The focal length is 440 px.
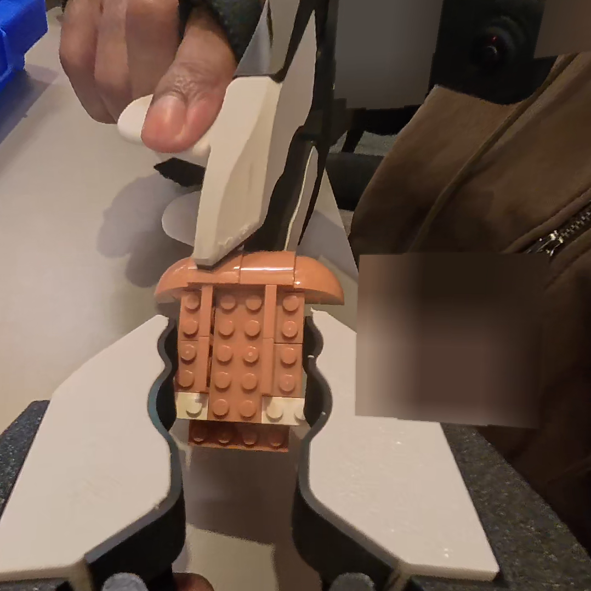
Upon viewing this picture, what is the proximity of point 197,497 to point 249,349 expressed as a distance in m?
0.088

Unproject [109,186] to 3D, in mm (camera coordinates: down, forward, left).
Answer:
(-68, 283, 123)

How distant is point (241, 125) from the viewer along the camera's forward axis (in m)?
0.135

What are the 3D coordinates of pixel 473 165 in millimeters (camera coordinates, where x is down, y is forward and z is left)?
(-65, 258, -89)

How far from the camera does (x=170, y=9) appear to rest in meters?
0.155

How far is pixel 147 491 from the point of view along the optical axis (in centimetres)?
6.7

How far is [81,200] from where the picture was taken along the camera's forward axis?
0.875 ft

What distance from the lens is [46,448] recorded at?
0.073 metres

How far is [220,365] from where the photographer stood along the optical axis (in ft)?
0.423

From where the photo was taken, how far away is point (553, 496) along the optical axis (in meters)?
0.235

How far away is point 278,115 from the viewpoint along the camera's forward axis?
0.463 feet

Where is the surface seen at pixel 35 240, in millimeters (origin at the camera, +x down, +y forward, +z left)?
(-29, 237, 148)

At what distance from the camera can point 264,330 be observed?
0.129m
